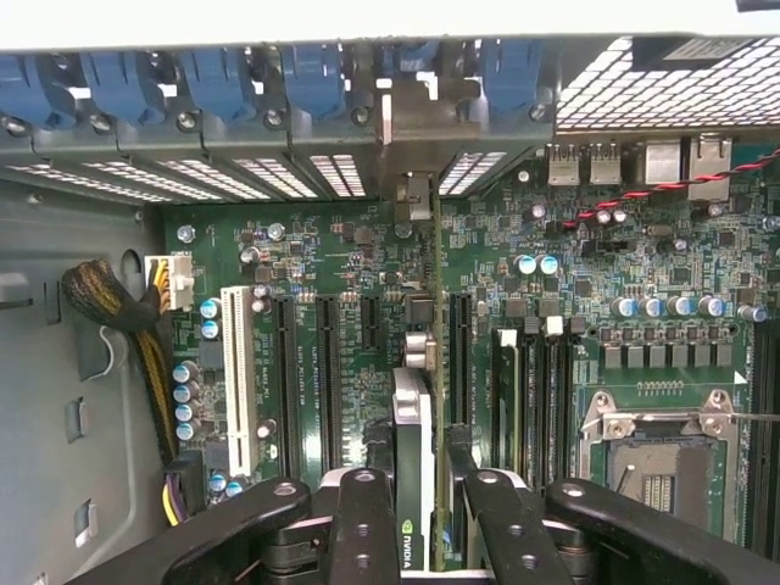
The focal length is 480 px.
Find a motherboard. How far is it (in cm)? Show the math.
Pixel: (594, 340)
Opposite edges: (173, 312), (754, 355)
Apparent span = sqrt((754 - 173)^2 + (355 - 312)^2) = 583 px
Actual span: about 27.5 cm
Depth = focal length * actual span / apparent span = 480 * 27.5 / 583 = 22.6 cm
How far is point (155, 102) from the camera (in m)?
0.103
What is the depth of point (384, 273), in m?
0.222
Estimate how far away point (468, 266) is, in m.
0.223
